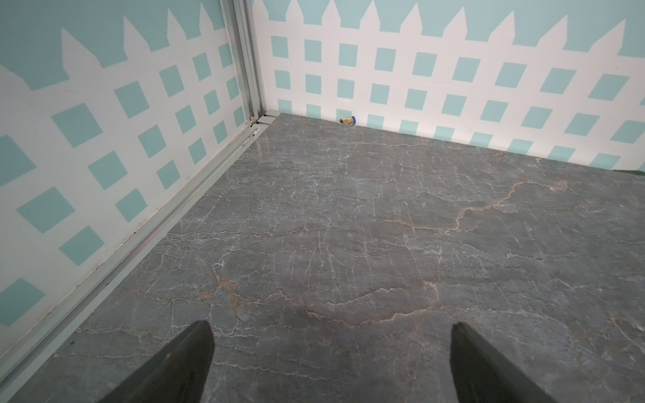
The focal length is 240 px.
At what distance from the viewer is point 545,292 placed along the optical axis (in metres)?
0.212

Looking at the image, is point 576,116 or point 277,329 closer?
point 277,329

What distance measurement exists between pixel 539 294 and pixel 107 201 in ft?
1.441

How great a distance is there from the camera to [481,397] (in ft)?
0.255

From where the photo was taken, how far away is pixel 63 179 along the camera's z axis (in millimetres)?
233

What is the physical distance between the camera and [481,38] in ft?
1.080

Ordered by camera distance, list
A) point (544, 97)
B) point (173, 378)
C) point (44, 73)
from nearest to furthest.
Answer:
point (173, 378), point (44, 73), point (544, 97)

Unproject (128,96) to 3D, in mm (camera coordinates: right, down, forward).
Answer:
(-213, -109, 274)

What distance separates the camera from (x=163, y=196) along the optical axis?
34.7 centimetres

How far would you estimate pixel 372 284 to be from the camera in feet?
0.712

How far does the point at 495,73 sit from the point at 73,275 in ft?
1.859

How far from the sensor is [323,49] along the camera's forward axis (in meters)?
0.399

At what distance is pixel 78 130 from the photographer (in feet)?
0.775

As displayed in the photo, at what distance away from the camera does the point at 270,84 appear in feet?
1.523

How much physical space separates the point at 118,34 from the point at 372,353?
14.42 inches

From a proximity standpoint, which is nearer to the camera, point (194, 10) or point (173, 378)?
point (173, 378)

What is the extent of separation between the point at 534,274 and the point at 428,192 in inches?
4.95

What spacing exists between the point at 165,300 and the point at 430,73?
431 mm

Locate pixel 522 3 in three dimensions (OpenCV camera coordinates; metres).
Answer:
(0.251, -0.233, 0.296)

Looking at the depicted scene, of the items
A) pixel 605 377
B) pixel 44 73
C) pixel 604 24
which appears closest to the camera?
pixel 605 377

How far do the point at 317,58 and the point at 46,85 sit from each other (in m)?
0.329

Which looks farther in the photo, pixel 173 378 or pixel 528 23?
pixel 528 23

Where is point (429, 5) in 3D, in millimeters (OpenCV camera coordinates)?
(146, -250, 326)
